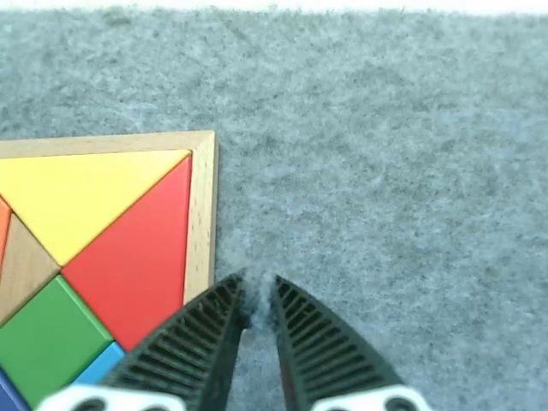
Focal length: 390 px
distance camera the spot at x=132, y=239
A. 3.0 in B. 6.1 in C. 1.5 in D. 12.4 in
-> B. 6.1 in
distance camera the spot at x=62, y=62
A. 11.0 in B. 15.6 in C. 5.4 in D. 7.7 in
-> D. 7.7 in
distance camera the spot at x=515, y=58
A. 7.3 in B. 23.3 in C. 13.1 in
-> A. 7.3 in
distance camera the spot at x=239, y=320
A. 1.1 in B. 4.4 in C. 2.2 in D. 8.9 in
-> B. 4.4 in
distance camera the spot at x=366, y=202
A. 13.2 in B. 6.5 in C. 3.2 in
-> B. 6.5 in
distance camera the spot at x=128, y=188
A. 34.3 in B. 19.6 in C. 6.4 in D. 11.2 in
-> C. 6.4 in
